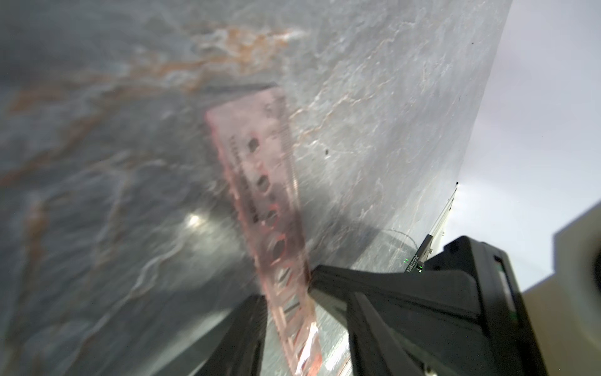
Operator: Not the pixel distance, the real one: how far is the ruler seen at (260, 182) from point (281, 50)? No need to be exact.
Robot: roughly 4 centimetres
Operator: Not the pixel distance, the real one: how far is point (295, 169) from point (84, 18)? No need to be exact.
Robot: roughly 7 centimetres
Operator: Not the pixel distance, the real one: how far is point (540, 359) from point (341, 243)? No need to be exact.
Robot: roughly 9 centimetres
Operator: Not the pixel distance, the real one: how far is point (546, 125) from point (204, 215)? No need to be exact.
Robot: roughly 59 centimetres
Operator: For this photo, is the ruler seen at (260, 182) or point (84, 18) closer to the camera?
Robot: Closer: point (84, 18)
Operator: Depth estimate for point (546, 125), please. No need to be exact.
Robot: Maybe 38 centimetres.
